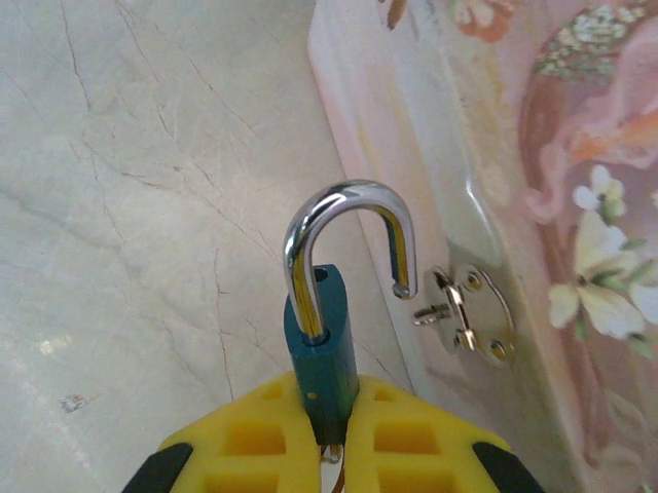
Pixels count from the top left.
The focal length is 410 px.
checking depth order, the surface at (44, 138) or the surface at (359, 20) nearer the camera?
Closer: the surface at (359, 20)
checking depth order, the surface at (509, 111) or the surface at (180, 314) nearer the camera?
Closer: the surface at (509, 111)
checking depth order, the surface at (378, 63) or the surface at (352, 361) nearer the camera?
Closer: the surface at (352, 361)
